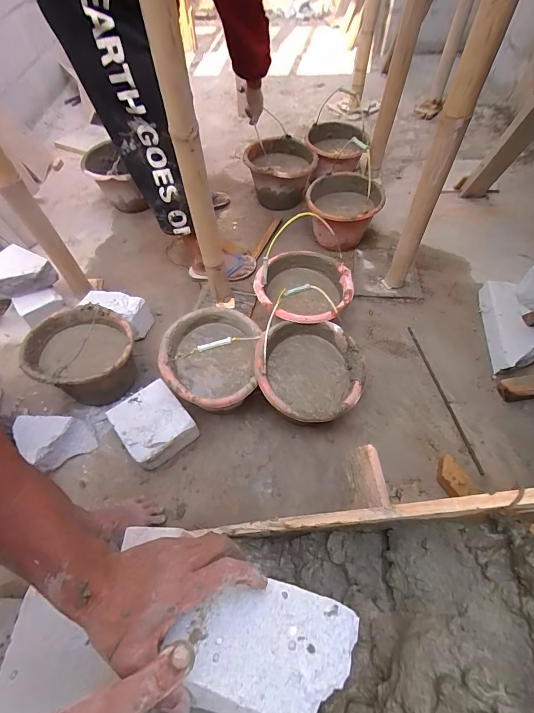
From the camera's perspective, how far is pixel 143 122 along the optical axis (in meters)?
1.01

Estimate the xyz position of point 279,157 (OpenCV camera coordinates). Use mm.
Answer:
(59, -947, 1707)

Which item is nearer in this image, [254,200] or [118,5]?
[118,5]

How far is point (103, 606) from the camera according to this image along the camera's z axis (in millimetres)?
306

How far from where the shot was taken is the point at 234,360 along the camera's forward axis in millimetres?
1008

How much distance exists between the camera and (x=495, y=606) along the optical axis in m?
0.34

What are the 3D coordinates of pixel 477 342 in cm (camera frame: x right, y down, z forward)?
(72.1, -4.8, 122.9)

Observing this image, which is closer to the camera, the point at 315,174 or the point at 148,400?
the point at 148,400

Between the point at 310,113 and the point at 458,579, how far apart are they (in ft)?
8.84

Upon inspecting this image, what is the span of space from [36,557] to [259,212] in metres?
1.58

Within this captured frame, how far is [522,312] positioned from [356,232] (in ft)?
2.06

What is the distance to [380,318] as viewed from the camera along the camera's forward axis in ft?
4.21

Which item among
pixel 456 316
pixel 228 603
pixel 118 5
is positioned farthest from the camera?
pixel 456 316

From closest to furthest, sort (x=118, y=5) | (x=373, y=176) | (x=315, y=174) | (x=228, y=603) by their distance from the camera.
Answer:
1. (x=228, y=603)
2. (x=118, y=5)
3. (x=315, y=174)
4. (x=373, y=176)

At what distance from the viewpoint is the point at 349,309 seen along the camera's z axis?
1.28m

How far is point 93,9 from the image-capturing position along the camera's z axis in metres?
0.84

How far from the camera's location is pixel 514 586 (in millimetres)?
341

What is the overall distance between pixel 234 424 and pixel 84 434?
430mm

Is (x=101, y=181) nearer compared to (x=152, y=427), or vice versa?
(x=152, y=427)

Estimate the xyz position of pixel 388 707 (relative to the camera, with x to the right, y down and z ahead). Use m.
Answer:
(0.114, 0.329, 0.336)

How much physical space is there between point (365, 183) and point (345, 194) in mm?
89

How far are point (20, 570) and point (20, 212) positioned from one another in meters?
1.02

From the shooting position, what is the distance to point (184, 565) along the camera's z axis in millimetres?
345
